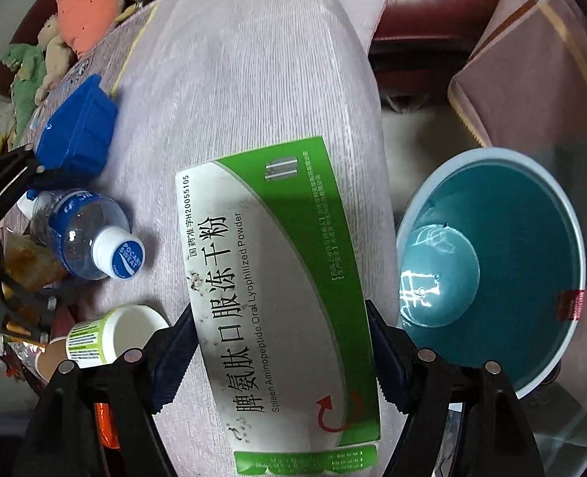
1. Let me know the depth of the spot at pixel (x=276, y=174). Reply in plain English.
In this image, the depth of the spot at pixel (x=276, y=174) is roughly 10.5 cm.
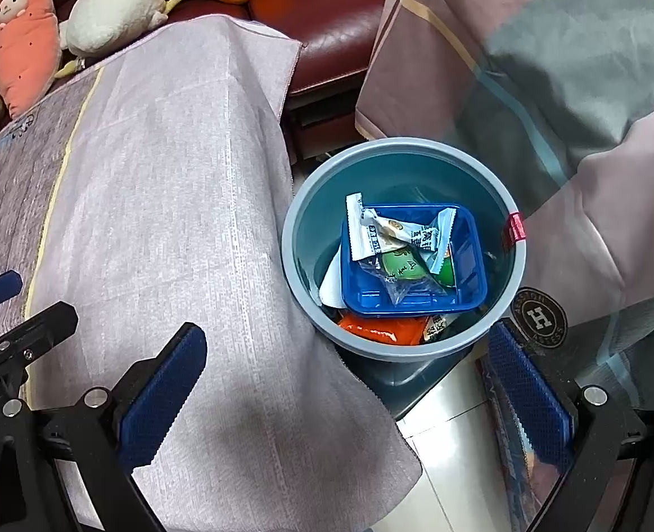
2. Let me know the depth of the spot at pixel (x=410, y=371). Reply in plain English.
In this image, the depth of the spot at pixel (x=410, y=371) is roughly 50.2 cm.
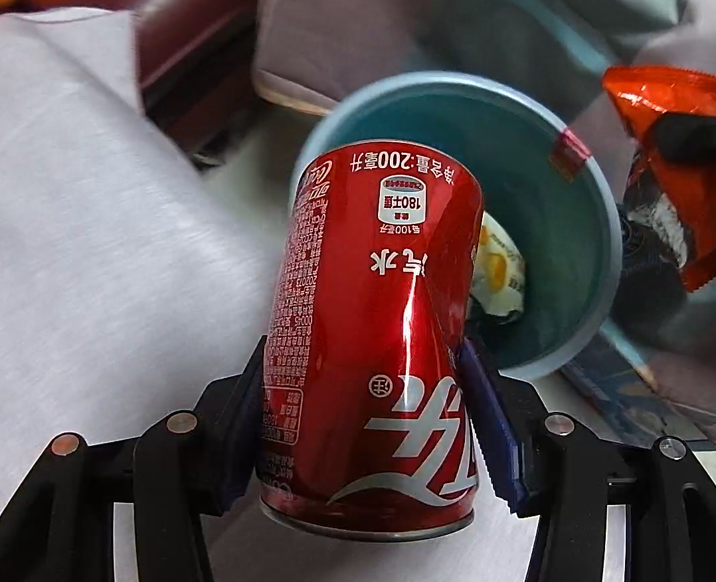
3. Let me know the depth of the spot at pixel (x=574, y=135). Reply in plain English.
In this image, the depth of the spot at pixel (x=574, y=135) is roughly 27.2 cm.
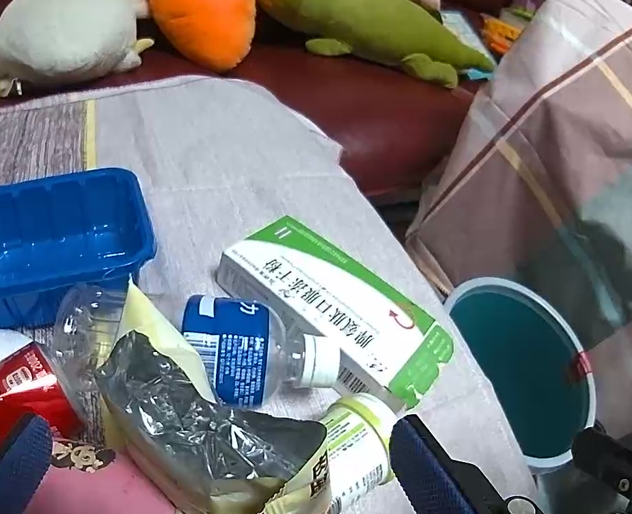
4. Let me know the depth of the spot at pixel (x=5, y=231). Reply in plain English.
In this image, the depth of the spot at pixel (x=5, y=231) is roughly 27.3 cm.
